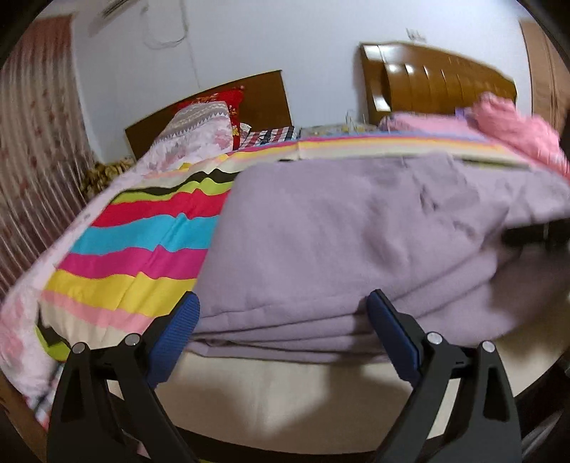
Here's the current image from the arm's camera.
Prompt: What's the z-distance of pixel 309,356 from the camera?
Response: 0.116 m

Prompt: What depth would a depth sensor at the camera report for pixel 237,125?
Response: 1.269 m

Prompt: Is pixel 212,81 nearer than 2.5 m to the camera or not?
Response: Yes

